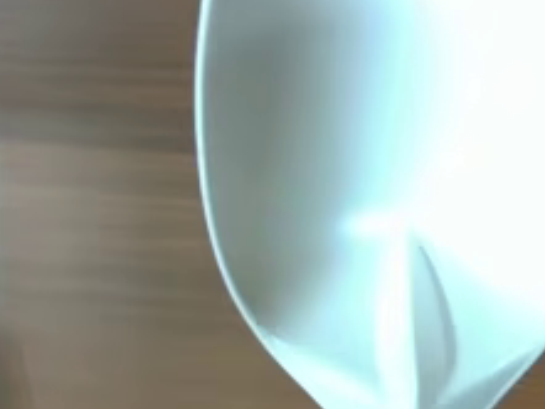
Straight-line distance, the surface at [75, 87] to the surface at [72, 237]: 2 in.
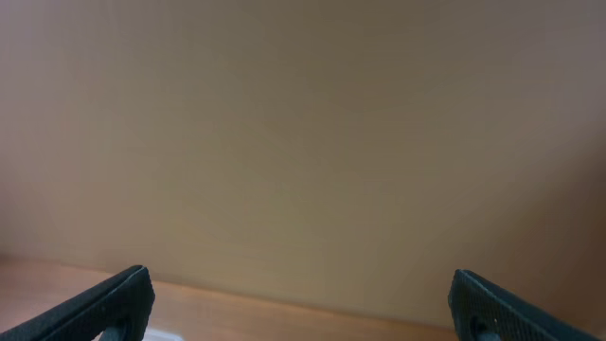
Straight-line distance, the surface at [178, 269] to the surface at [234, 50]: 22 in.
